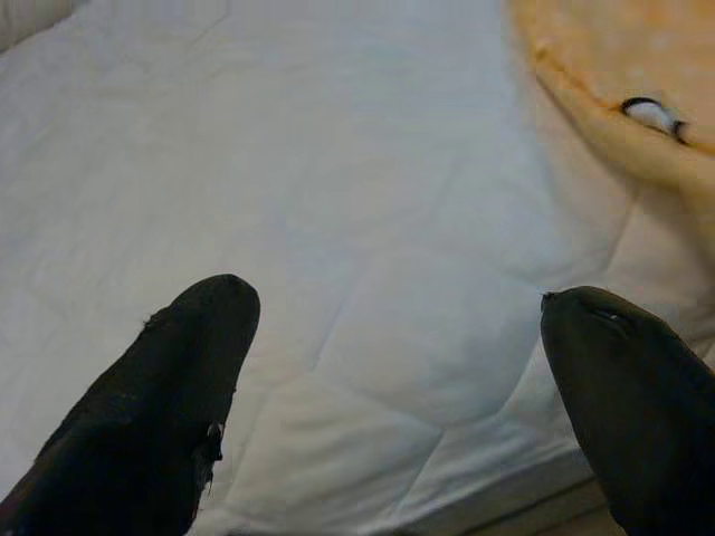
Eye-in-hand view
Between the spot at pixel <655, 79> and the spot at pixel <57, 376>, the one closer to the camera is the spot at pixel <655, 79>.
The z-distance from the camera to the spot at pixel <492, 191> is 30.7 cm.
The spot at pixel <236, 55> lies at roughly 56.0 cm from the camera.
Measured from the camera, the spot at pixel <318, 302> is 31.4 cm away.
